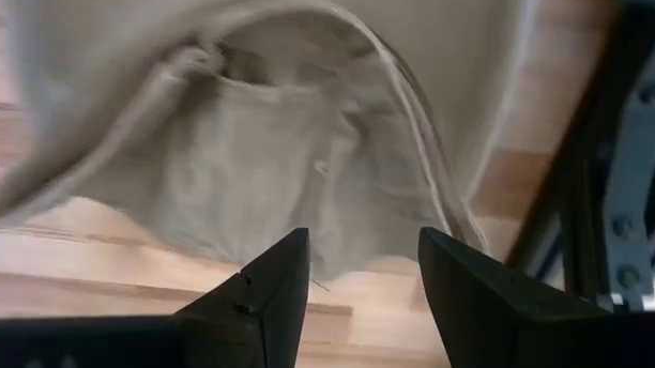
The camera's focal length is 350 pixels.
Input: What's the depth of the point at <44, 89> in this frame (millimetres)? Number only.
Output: 171
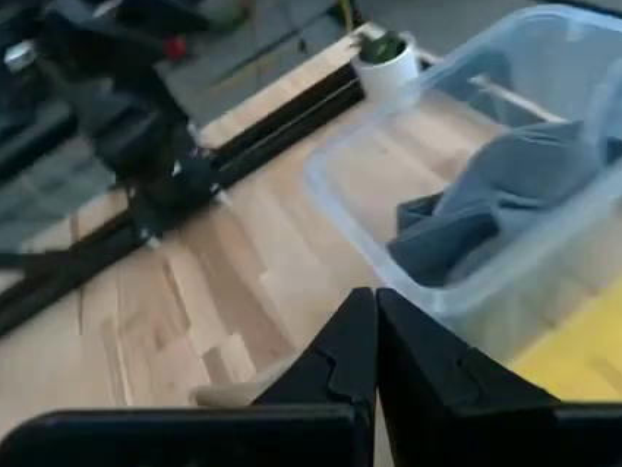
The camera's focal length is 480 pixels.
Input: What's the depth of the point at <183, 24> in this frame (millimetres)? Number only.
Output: 368
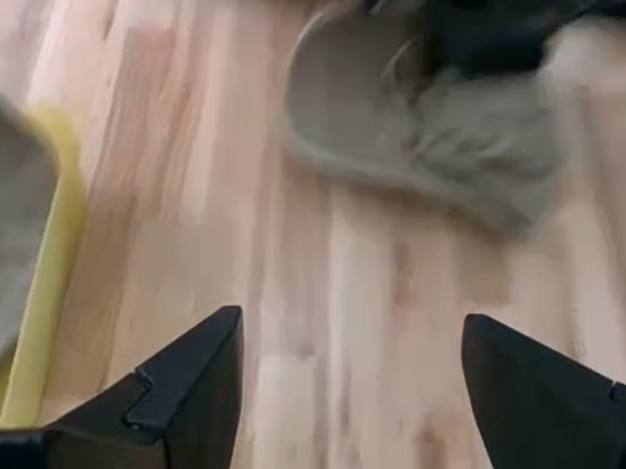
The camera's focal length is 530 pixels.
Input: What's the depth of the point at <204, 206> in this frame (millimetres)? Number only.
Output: 373
